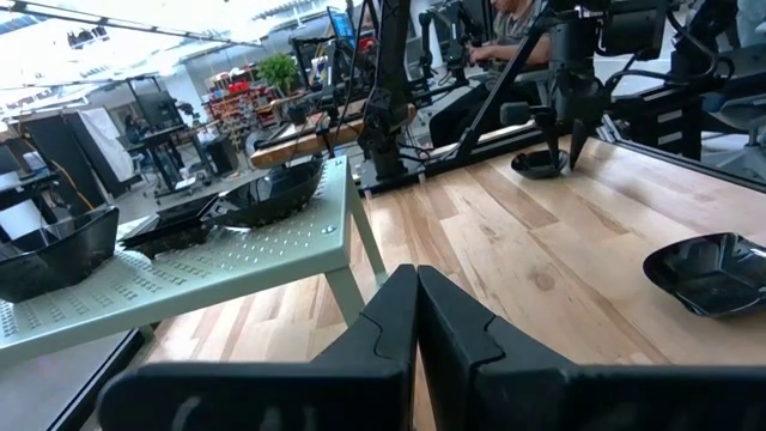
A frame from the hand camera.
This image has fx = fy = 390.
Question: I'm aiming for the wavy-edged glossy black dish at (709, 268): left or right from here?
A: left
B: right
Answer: B: right

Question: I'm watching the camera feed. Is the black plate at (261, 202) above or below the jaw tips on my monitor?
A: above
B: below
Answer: A: above

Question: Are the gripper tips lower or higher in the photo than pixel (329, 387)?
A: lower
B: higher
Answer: B: higher

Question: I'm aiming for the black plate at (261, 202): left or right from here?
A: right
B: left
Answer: B: left

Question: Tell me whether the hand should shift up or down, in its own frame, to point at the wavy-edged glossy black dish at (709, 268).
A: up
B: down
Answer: B: down

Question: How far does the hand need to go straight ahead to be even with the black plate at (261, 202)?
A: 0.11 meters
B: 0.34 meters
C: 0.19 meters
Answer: C: 0.19 meters

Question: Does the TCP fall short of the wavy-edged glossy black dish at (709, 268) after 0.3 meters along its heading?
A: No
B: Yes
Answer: A: No

